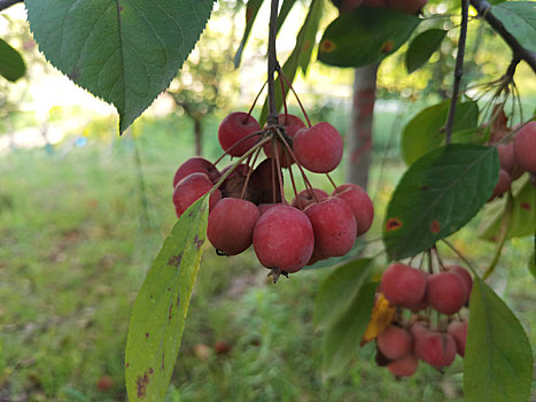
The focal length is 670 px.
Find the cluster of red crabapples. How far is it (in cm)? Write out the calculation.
Position in the image: (265, 194)
Endpoints: (185, 162), (369, 226)
Apparent size = sqrt((369 - 185)^2 + (226 - 162)^2) = 195 px
True size ≈ 6.7 cm
Distance = focal length * true size / apparent size = 670 * 6.7 / 195 = 23.0 cm
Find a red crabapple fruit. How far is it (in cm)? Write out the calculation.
Position in the image: (284, 239)
Endpoints: (279, 206), (288, 272)
Apparent size = sqrt((288 - 279)^2 + (272 - 206)^2) = 67 px
True size ≈ 2.2 cm
Distance = focal length * true size / apparent size = 670 * 2.2 / 67 = 22.0 cm
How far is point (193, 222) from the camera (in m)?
0.219
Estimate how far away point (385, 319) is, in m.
0.343
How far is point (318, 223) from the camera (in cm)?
23.0
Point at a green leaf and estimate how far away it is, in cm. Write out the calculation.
Position in the image: (439, 196)
Endpoints: (386, 247), (492, 147)
Apparent size = sqrt((492 - 386)^2 + (247 - 147)^2) = 146 px
True size ≈ 6.1 cm
Distance = focal length * true size / apparent size = 670 * 6.1 / 146 = 28.0 cm
